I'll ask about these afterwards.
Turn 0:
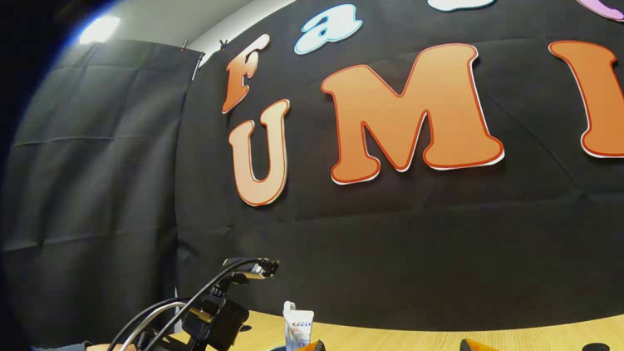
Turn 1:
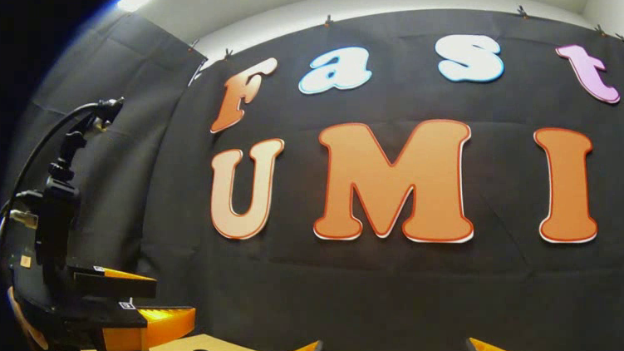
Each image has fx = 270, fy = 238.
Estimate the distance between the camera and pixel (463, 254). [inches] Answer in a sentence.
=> The distance from the camera to pixel (463, 254) is 17.7 in.
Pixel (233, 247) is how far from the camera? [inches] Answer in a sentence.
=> Looking through the camera, pixel (233, 247) is about 29.5 in away.
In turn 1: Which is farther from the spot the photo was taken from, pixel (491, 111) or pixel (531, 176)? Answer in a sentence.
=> Given pixel (491, 111) and pixel (531, 176), the farther one from the lens is pixel (491, 111).
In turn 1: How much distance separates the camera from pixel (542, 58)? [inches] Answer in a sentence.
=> Pixel (542, 58) lies at roughly 20.2 in from the camera.
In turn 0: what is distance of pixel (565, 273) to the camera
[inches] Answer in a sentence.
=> In camera coordinates, pixel (565, 273) has a depth of 10.8 in.
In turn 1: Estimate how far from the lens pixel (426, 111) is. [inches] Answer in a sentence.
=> The picture puts pixel (426, 111) at a depth of 23.5 in.
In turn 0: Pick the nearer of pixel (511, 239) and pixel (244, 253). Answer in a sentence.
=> Looking at pixel (511, 239) and pixel (244, 253), what sits nearer the lens is pixel (511, 239).
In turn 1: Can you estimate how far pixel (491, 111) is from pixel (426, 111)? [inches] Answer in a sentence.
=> A string stretched from pixel (426, 111) to pixel (491, 111) would measure 6.4 in.
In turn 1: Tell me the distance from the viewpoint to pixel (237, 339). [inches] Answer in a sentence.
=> Pixel (237, 339) lies at roughly 26.3 in from the camera.
